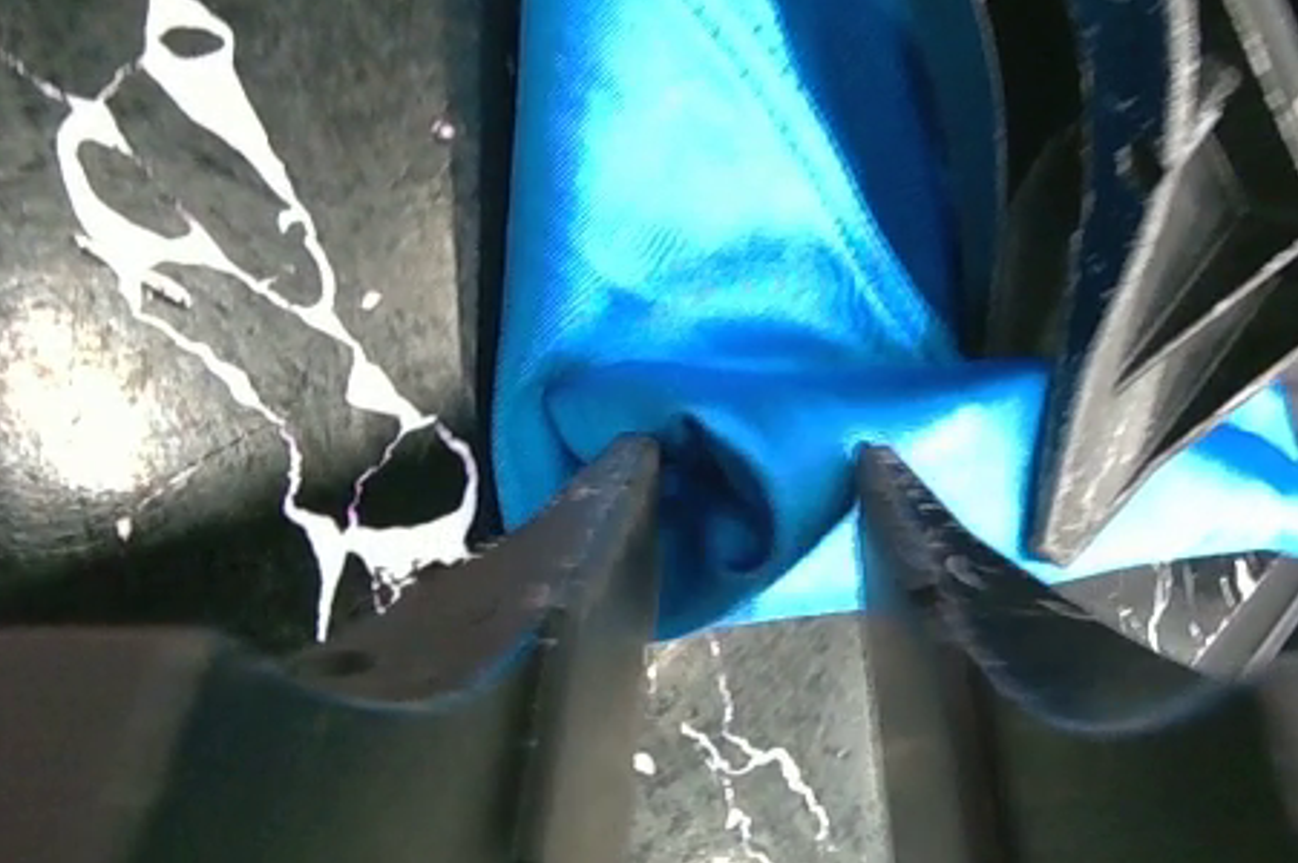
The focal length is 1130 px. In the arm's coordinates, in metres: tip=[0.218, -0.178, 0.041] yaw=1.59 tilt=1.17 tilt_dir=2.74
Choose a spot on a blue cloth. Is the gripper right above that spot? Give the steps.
Blue cloth: pixel (732, 274)
Spot straight below the gripper: (764, 472)
Error right in the picture ≈ 0.017 m, ignoring height (the point only appears left of the landing spot because of the viewpoint)
Error up in the picture ≈ 0.032 m
Picture right, in the arm's axes = (cos(yaw), sin(yaw)) = (cos(1.59), sin(1.59)) = (-0.019, 1.000)
Picture up, in the arm's axes = (-sin(yaw), cos(yaw)) = (-1.000, -0.019)
Move = error right × picture right + error up × picture up = 0.017 × (-0.019, 1.000) + 0.032 × (-1.000, -0.019) = (-0.032, 0.016) m
Target = tip + move = (0.218, -0.178) + (-0.032, 0.016) = (0.186, -0.162) m
Length of the move = √((-0.032)² + 0.016²) = 0.036 m
Lined up (within 0.02 m)? 0.036 ≥ 0.02, so no
